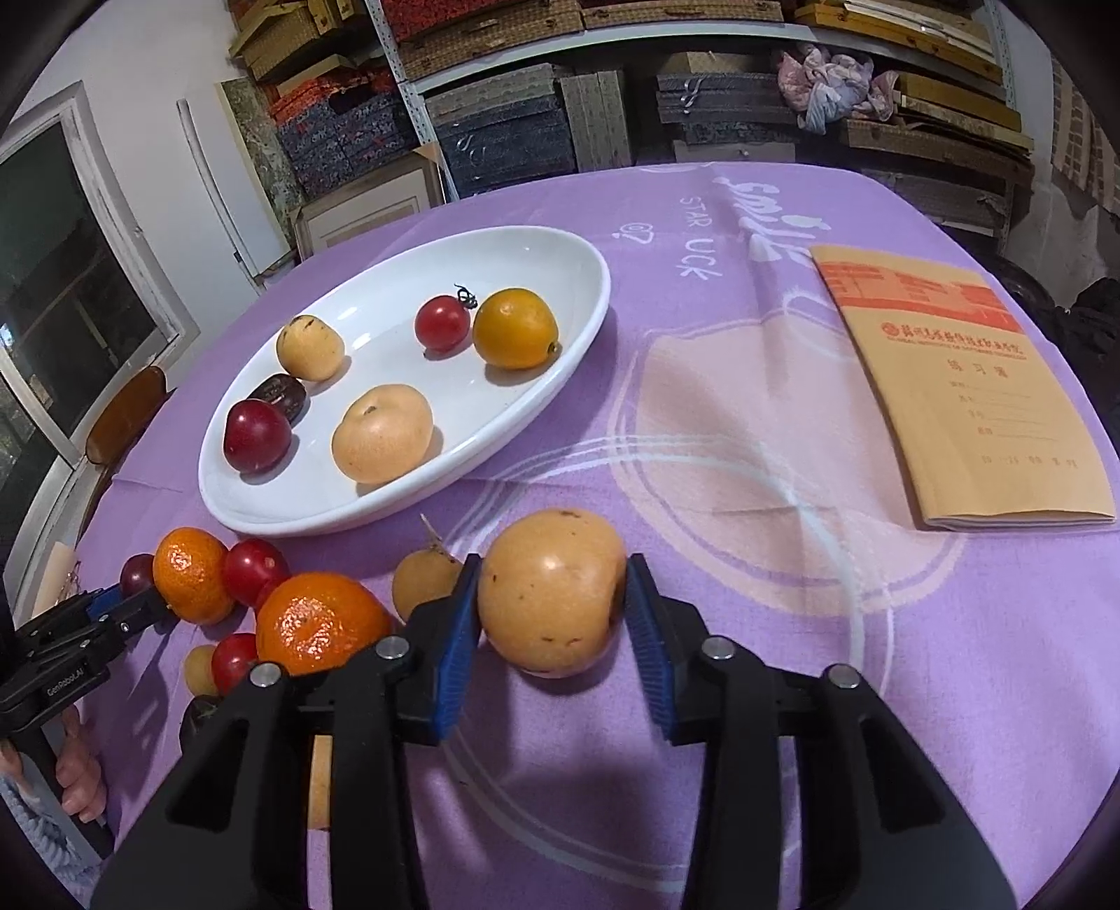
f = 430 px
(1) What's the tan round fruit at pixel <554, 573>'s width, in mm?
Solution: about 36 mm
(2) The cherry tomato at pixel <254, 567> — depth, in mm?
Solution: about 141 mm
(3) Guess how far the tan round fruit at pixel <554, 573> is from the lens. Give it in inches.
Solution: about 3.9 in
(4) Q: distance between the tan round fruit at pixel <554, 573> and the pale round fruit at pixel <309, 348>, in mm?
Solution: about 214 mm
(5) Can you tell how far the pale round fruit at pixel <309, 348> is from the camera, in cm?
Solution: about 22.2 cm
